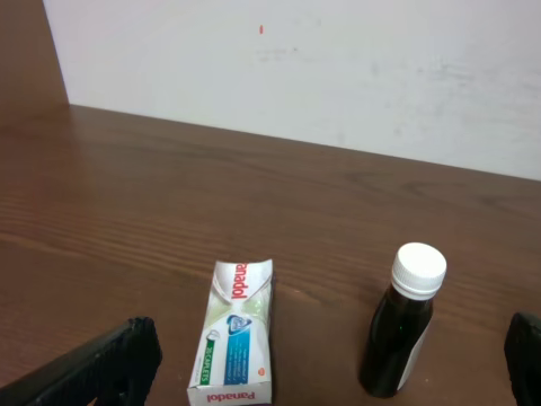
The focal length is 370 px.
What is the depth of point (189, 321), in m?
0.297
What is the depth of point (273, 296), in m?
0.328
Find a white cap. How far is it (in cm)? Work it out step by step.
Position in the image: (419, 263)
Endpoints: (409, 298), (427, 245)
Size in the image = √((427 - 409)² + (298 - 245)²) = 56 px
Physical size ≈ 3.5 cm
Depth = focal length × physical size / size in the image = 370 × 3.5 / 56 = 23.1 cm
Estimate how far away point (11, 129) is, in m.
0.575
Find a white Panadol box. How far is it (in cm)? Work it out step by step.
Position in the image: (232, 367)
Endpoints: (202, 332), (269, 333)
Size in the image = √((269 - 202)² + (333 - 332)²) = 67 px
Physical size ≈ 4.6 cm
Depth = focal length × physical size / size in the image = 370 × 4.6 / 67 = 25.4 cm
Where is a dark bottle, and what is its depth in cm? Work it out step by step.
Position in the image: (402, 317)
Endpoints: (376, 312), (426, 329)
Size in the image = √((426 - 376)² + (329 - 312)²) = 53 px
Physical size ≈ 3.2 cm
Depth = focal length × physical size / size in the image = 370 × 3.2 / 53 = 22.3 cm
